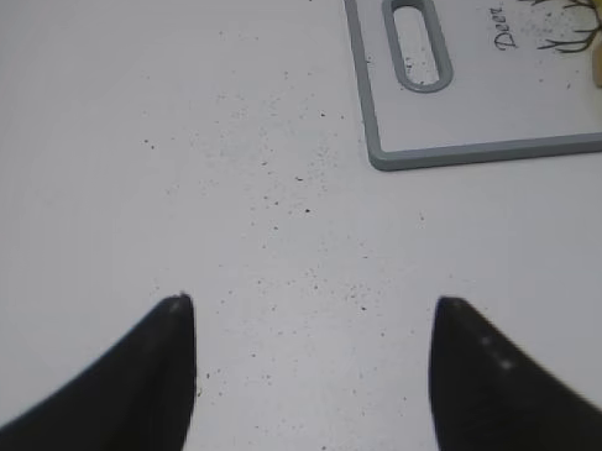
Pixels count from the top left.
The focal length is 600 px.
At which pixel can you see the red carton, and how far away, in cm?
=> Red carton not found.
Locate the board and estimate the distance from the camera (cm).
=> (380,151), 40.1 cm
